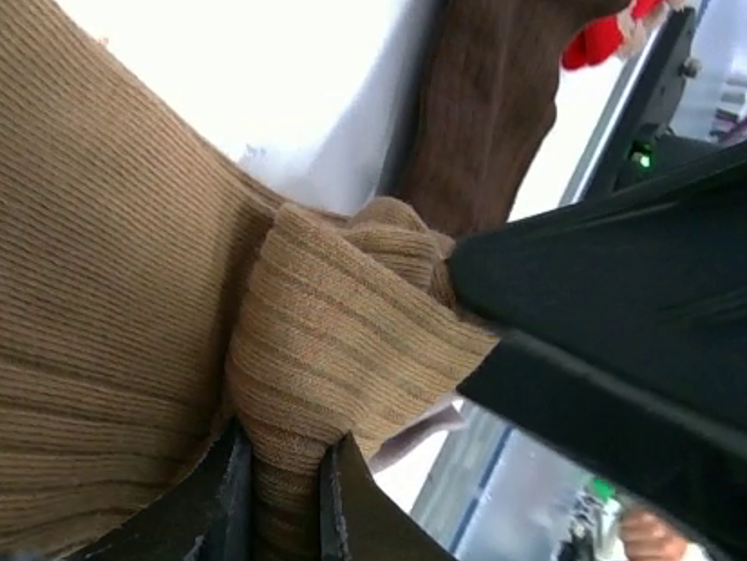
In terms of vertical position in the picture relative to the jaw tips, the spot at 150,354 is further up.
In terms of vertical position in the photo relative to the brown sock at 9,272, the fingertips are further down.
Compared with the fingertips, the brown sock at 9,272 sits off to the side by 3.6 cm to the left.
